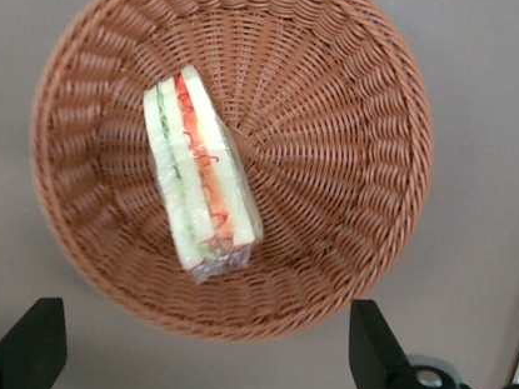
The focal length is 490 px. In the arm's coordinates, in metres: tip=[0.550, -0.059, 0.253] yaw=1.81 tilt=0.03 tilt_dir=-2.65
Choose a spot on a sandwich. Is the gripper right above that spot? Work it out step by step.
Sandwich: pixel (201, 174)
Spot straight below the gripper: (228, 207)
Offset right in the picture ≈ -0.017 m
Offset up in the picture ≈ 0.018 m
Picture right, in the arm's axes = (cos(yaw), sin(yaw)) = (cos(1.81), sin(1.81)) = (-0.237, 0.972)
Picture up, in the arm's axes = (-sin(yaw), cos(yaw)) = (-0.972, -0.237)
Move = offset right × picture right + offset up × picture up = -0.017 × (-0.237, 0.972) + 0.018 × (-0.972, -0.237) = (-0.013, -0.021) m
Target = tip + move = (0.550, -0.059) + (-0.013, -0.021) = (0.537, -0.080) m
Distance to move = √((-0.013)² + (-0.021)²) = 0.025 m
Lined up (within 0.02 m)? 0.025 ≥ 0.02, so no
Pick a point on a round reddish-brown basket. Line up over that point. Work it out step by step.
Round reddish-brown basket: pixel (343, 95)
Spot straight below the gripper: (228, 207)
Offset right in the picture ≈ 0.088 m
Offset up in the picture ≈ 0.065 m
Picture right, in the arm's axes = (cos(yaw), sin(yaw)) = (cos(1.81), sin(1.81)) = (-0.237, 0.972)
Picture up, in the arm's axes = (-sin(yaw), cos(yaw)) = (-0.972, -0.237)
Move = offset right × picture right + offset up × picture up = 0.088 × (-0.237, 0.972) + 0.065 × (-0.972, -0.237) = (-0.084, 0.070) m
Target = tip + move = (0.550, -0.059) + (-0.084, 0.070) = (0.466, 0.011) m
Distance to move = √((-0.084)² + 0.070²) = 0.109 m
Already lined up (within 0.02 m)? 0.109 ≥ 0.02, so no
